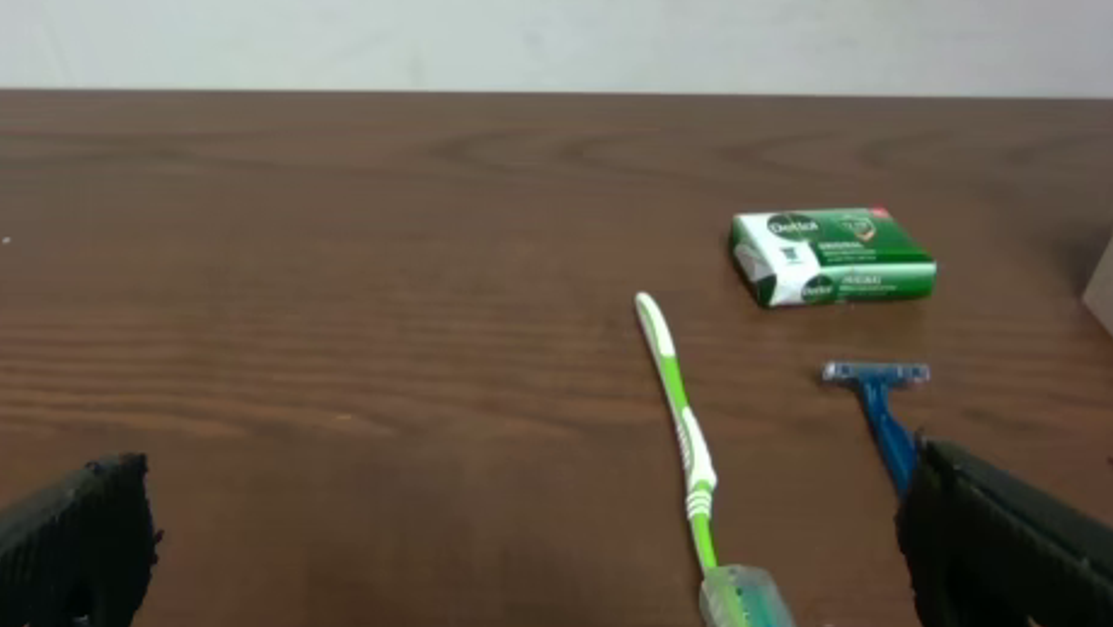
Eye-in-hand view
Q: need distance the green-and-white Dettol soap packet at (835, 255) to the blue razor at (874, 378)
Measure in millimeters. Return JSON.
A: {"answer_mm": 69}
Q: So how long's the green-and-white Dettol soap packet? Measure in millimeters. Return JSON.
A: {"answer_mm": 93}
Q: What distance separates the blue razor from the camera? Measure in millimeters. Return JSON.
A: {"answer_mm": 339}
